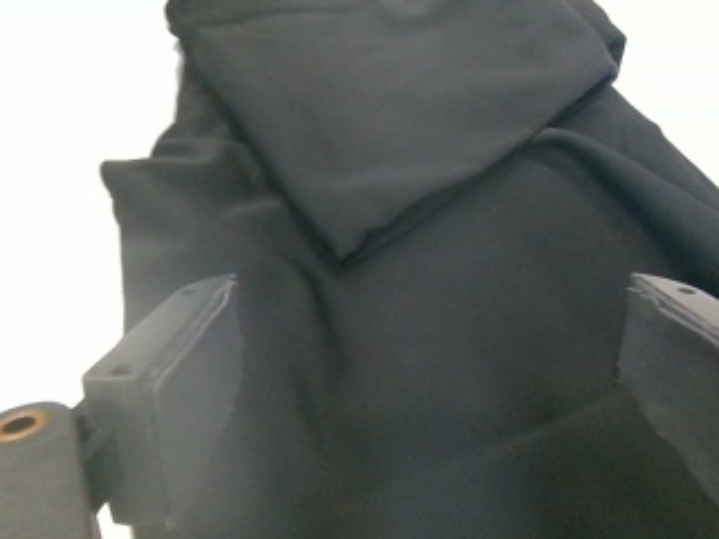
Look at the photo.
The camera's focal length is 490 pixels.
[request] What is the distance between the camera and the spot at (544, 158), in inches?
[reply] 6.6
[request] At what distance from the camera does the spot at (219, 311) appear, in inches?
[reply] 3.4
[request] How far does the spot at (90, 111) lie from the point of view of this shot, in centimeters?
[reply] 21.9
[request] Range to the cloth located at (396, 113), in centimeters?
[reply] 18.6
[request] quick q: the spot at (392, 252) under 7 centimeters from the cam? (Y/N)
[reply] N
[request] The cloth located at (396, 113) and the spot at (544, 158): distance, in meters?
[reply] 0.058
